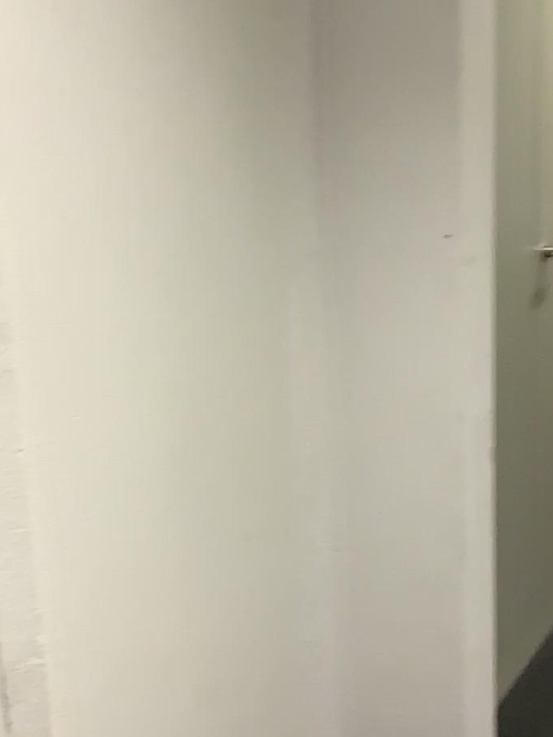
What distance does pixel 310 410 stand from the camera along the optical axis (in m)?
2.29

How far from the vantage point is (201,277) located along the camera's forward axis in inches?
77.7

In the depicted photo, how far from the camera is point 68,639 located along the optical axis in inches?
68.9

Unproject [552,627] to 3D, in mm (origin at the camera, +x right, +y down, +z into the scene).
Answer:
(666, 627, 3118)

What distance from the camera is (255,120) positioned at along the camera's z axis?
206cm

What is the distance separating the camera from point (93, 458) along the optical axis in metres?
1.77

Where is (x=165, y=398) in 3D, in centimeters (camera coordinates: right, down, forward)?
(-17, 4, 192)

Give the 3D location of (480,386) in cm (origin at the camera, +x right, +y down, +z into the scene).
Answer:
(35, 3, 223)

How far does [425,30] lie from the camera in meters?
2.03

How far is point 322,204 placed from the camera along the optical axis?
221cm

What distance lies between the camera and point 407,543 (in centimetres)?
231

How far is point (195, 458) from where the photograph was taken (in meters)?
2.02
